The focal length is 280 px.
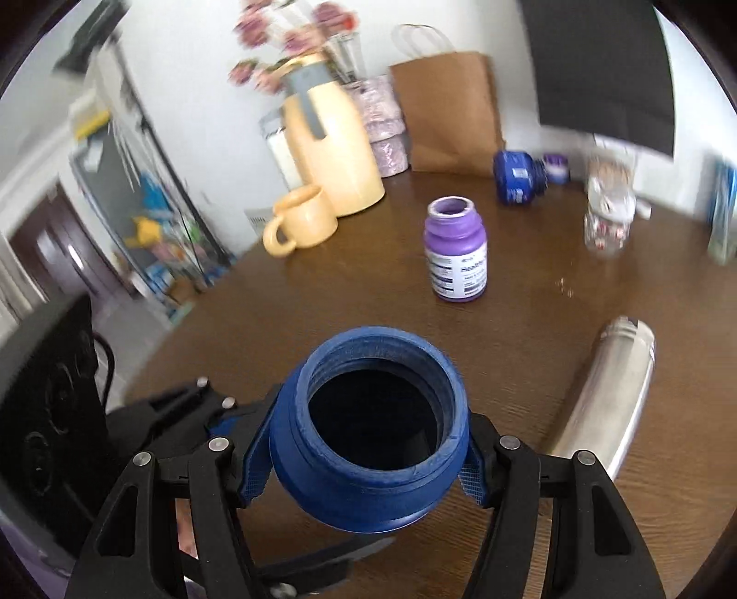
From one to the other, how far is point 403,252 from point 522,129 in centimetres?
39.2

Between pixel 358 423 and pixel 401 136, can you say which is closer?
pixel 358 423

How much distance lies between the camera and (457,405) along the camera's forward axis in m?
0.083

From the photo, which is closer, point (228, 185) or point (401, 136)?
point (401, 136)

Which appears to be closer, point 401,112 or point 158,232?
point 401,112

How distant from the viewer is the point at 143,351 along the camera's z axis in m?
1.899

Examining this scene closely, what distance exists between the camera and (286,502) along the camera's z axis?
19.7 centimetres

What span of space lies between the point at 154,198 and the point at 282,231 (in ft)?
6.225

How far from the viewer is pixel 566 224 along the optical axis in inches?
12.79

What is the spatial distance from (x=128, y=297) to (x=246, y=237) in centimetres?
280.6

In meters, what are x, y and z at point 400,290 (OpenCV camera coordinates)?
(0.040, -0.026, 0.330)

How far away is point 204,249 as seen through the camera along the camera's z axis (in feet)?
5.336

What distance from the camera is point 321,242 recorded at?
18.21 inches

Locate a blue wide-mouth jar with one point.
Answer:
(369, 443)

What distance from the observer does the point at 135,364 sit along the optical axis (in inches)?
71.55

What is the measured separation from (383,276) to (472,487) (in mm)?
302

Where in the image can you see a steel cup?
[604, 406]

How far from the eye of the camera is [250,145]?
2.861 ft

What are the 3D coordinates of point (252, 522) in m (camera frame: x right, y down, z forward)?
(-0.102, 0.188, 0.187)
